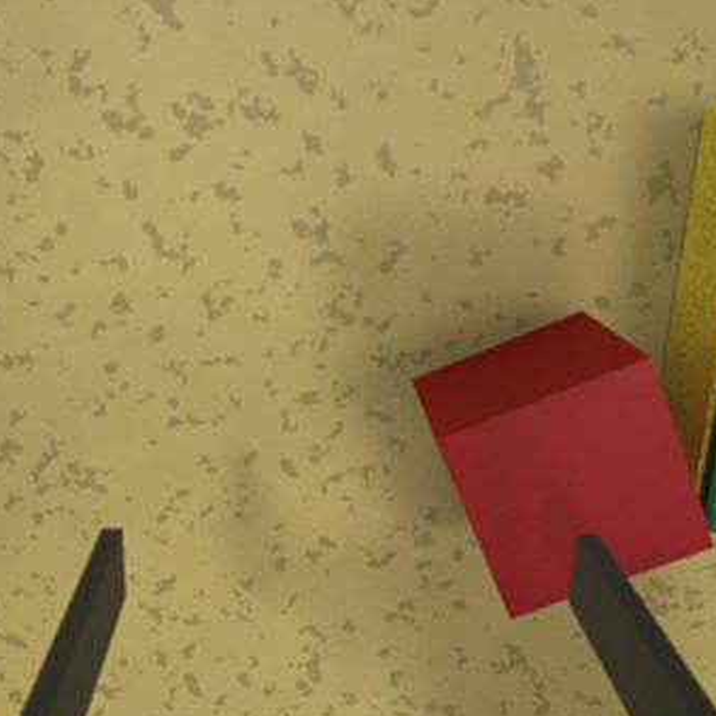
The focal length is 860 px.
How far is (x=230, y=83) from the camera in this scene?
0.700 ft

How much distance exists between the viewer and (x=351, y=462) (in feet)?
0.789

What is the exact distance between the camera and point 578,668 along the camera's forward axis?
26.1cm

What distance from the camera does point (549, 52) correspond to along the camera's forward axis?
0.216 metres

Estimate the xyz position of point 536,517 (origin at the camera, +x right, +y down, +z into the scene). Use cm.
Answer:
(3.9, 3.6, 19.5)

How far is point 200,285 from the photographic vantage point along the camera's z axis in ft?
0.740

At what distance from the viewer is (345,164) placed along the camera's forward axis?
0.220 meters

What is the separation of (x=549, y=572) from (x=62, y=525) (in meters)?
0.135

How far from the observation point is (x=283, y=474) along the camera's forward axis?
0.241 meters

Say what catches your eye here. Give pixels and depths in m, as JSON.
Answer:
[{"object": "cube", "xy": [564, 457], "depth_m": 0.192}]

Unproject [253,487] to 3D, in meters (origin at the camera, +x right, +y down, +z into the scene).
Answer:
(-0.030, 0.037, 0.241)

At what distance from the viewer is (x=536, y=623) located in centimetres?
25.6
